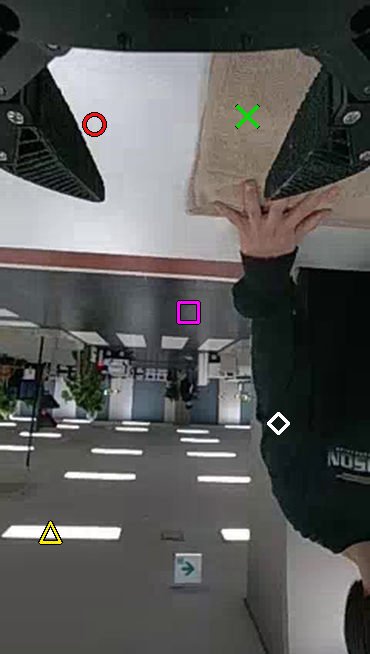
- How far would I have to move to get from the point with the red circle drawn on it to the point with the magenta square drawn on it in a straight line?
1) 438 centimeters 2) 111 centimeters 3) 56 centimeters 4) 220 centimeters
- 1)
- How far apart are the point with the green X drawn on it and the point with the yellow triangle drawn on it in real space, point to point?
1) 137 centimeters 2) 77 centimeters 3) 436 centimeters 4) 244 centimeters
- 3)
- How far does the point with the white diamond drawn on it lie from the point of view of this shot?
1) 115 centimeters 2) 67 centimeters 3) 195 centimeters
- 2)
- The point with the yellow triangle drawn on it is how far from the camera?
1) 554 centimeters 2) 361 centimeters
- 2)
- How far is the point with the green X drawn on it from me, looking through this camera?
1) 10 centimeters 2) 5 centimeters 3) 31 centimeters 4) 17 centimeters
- 3)
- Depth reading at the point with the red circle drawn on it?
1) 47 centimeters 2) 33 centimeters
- 2)
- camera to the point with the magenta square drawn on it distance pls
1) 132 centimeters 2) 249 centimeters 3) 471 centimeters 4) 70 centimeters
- 3)
